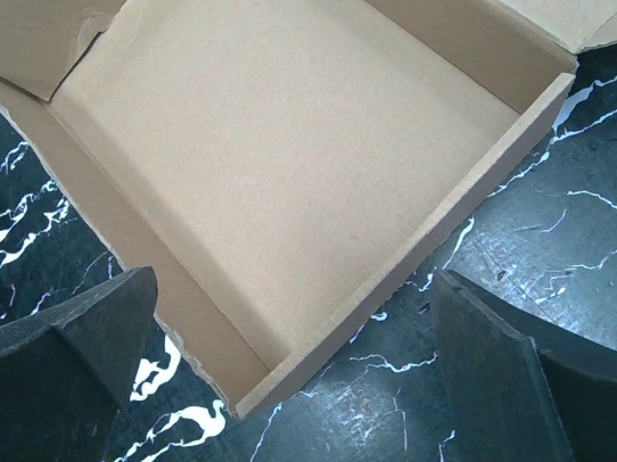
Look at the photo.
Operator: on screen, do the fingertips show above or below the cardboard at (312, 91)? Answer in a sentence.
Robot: In the image, the fingertips are below the cardboard at (312, 91).
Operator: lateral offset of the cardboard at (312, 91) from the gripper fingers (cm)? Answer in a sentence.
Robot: My estimate is 0.8 centimeters right.
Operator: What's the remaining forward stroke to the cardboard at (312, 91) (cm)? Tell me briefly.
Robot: 14.8 centimeters in the pointing direction.
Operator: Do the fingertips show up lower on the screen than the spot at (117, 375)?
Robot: No.
